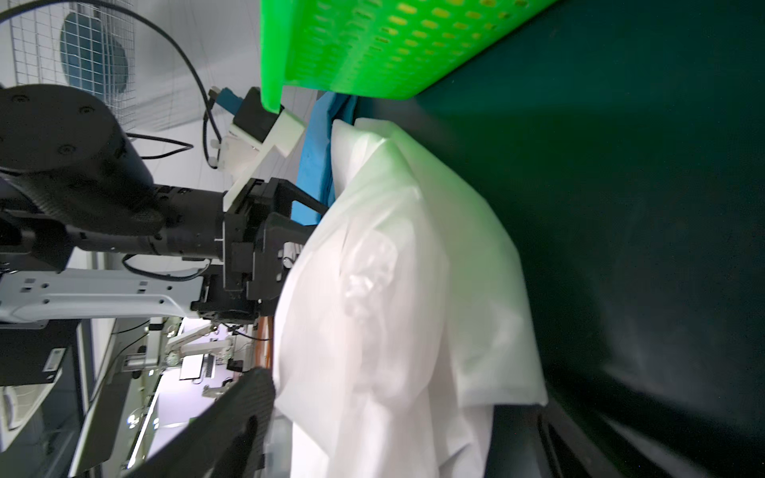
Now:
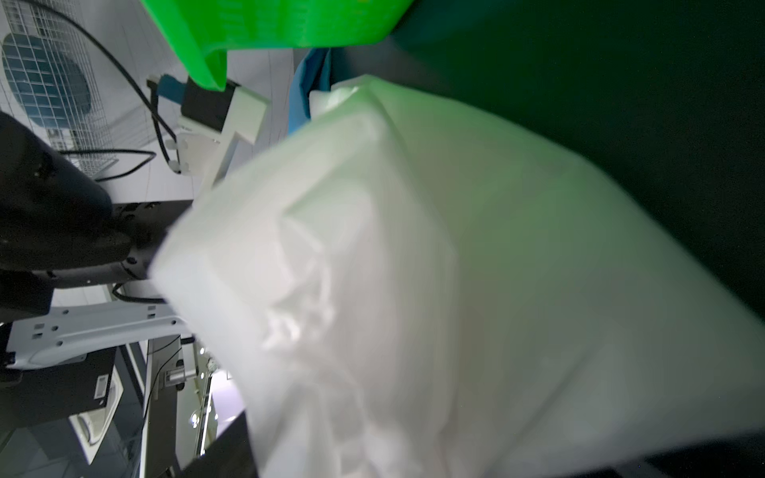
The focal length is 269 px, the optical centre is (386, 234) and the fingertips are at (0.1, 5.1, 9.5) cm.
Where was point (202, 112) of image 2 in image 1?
[249, 123]
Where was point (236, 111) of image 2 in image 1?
[279, 129]
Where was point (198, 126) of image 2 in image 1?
[243, 134]
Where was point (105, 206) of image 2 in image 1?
[149, 186]
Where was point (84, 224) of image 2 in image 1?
[131, 199]
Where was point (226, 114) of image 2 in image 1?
[270, 129]
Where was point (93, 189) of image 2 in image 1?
[144, 171]
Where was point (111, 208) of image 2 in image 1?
[152, 189]
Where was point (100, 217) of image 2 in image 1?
[144, 195]
